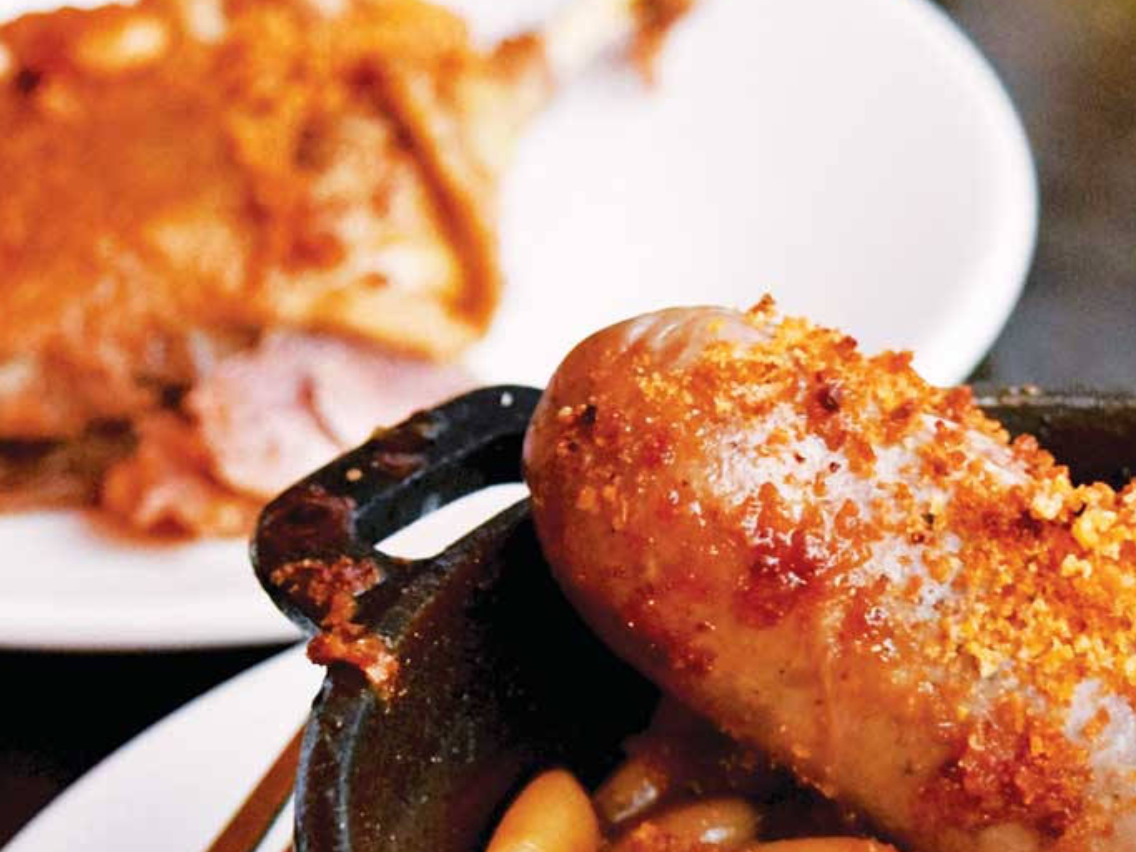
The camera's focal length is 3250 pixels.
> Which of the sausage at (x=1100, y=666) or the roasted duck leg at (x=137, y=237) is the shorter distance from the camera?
the sausage
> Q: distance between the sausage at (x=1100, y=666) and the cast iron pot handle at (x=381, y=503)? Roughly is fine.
7 centimeters
